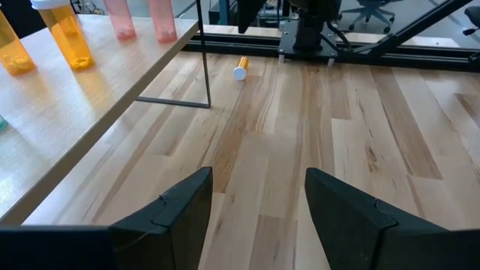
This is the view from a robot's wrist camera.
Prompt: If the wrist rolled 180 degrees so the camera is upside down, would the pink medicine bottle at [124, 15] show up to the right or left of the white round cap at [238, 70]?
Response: Right

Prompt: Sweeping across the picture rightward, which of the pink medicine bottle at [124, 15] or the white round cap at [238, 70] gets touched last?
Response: The white round cap

